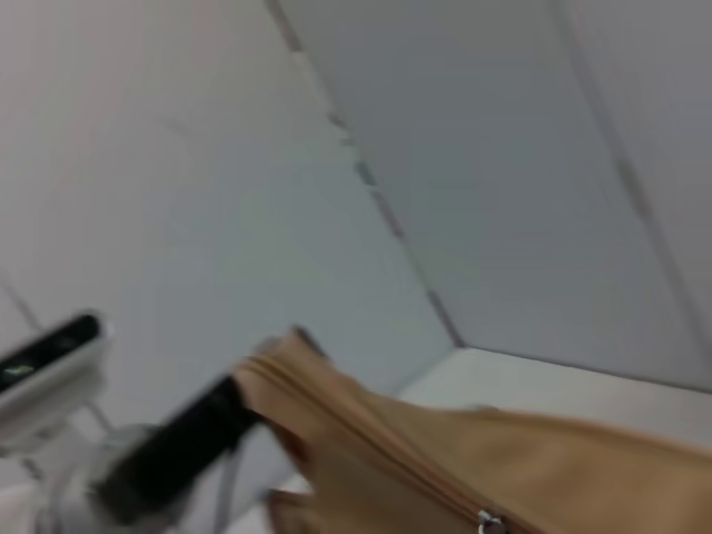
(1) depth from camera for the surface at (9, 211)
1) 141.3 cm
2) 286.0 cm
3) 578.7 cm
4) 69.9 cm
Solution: 4) 69.9 cm
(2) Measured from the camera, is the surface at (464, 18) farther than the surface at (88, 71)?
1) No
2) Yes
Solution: 1) No
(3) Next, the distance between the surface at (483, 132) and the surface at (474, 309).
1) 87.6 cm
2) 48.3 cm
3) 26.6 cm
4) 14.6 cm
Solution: 3) 26.6 cm
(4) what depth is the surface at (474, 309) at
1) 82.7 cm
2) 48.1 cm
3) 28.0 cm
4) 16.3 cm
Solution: 1) 82.7 cm
